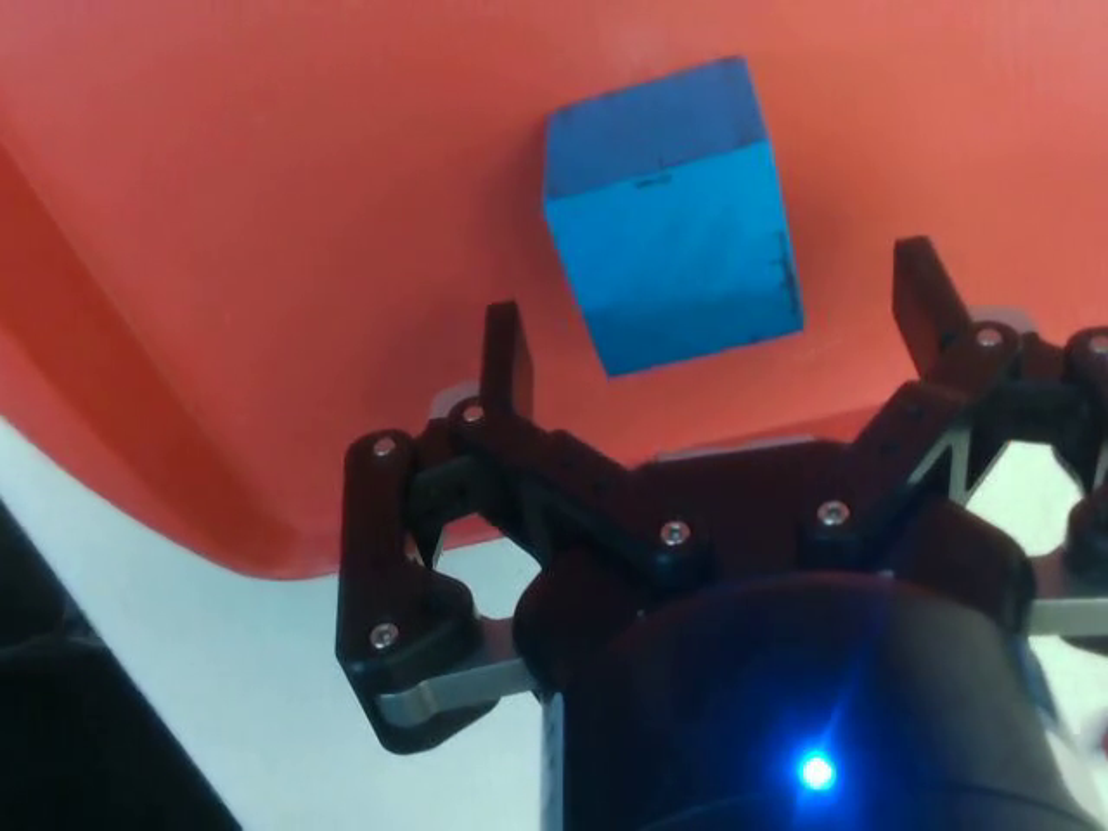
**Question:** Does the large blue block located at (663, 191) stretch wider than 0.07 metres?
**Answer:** No.

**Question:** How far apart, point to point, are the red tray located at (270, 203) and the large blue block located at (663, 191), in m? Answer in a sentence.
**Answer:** In the real scene, the red tray located at (270, 203) and the large blue block located at (663, 191) are separated by 0.121 metres, point to point.

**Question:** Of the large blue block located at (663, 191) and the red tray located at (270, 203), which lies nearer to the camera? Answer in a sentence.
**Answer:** Of the large blue block located at (663, 191) and the red tray located at (270, 203), the lower depth value goes to the large blue block.

